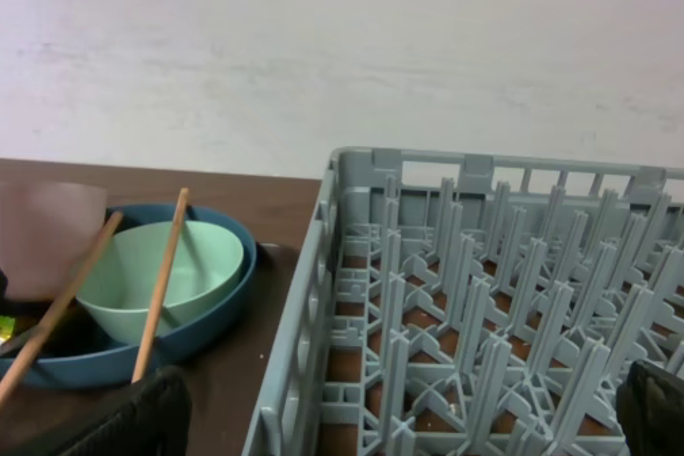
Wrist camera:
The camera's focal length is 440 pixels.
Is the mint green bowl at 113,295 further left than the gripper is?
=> yes
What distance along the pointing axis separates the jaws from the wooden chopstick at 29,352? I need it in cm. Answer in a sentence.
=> Depth-wise, along the approach, the wooden chopstick at 29,352 lies in front of the fingers by 11.9 cm.
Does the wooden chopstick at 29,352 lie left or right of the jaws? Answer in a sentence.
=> To grasp the wooden chopstick at 29,352, the jaws have to slide left.
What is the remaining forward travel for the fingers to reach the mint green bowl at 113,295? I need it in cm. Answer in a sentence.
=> The forward distance from the fingertips along the tool axis to the mint green bowl at 113,295 is 22.1 cm.
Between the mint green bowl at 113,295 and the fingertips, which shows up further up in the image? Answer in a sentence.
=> In the image, the mint green bowl at 113,295 appears further up.
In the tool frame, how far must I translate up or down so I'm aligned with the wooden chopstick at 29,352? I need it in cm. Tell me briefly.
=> It's 8.4 cm down.
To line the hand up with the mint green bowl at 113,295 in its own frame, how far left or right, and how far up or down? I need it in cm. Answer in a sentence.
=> It's 22.5 cm left and 11.0 cm down in the gripper's frame.
